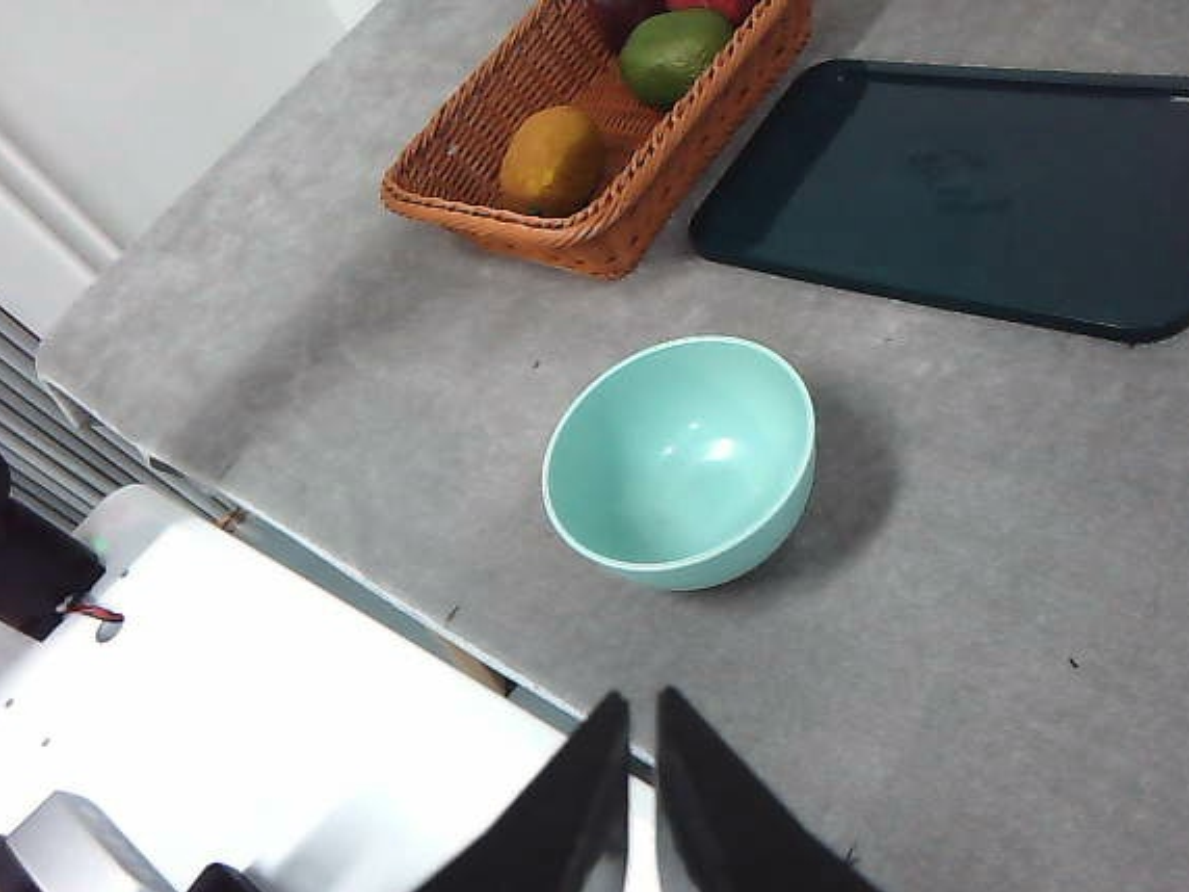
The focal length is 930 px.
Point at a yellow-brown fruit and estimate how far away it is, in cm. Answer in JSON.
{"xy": [553, 156], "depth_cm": 54.7}
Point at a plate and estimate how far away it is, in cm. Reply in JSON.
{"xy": [996, 188], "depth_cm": 47.4}
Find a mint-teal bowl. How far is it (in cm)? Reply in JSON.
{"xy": [682, 464], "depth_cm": 45.6}
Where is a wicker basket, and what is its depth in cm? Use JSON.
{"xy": [479, 175], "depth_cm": 62.6}
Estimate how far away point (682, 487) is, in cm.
44.8
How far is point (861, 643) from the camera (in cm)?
37.2
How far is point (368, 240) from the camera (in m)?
0.677
